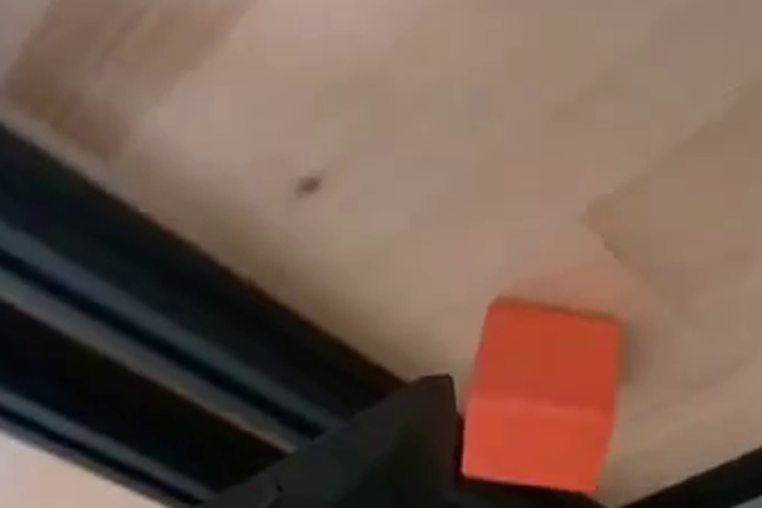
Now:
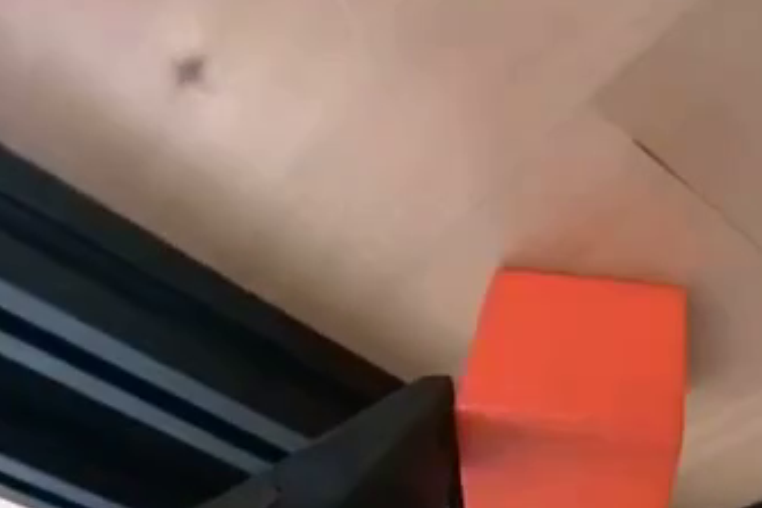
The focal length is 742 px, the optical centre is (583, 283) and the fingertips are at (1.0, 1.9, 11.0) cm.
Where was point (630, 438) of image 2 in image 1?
[584, 426]
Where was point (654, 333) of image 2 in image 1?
[602, 358]
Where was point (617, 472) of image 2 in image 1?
[574, 448]
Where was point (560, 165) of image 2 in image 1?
[554, 253]
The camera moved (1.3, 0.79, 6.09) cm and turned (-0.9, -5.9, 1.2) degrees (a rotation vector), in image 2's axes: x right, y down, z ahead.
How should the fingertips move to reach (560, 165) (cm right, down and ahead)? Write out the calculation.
Same point in image 1: (554, 253)
Lens distortion: small
Corrected for the turn = (554, 253) rotated by (0.9, 5.9, -1.2) degrees = (630, 241)
Disparity in y = 241 − 165 = 76 px
Pixels from centre = 241 − 283 = -42 px
Depth = (focal length × move down − pixels from centre × move ahead) / disparity = (742 × 0.79 − (-42) × 6.09) / 76 = (586.18 − (-255.78)) / 76 = 841.96 / 76 = 11.1 cm
Right of the camera = (x − centre x) × depth / focal length = (560 − 583) × 11.1 / 742 = -0.3 cm
Down from the camera = (y − centre y) × depth / focal length = (165 − 283) × 11.1 / 742 = -1.8 cm
Offset = (right, down, depth) − fingertips = (-0.3, -1.8, 11.1) − (1.0, 1.9, 11.0) = (-1.3, -3.7, 0.1) cm
Is that point where the fingertips would close? no
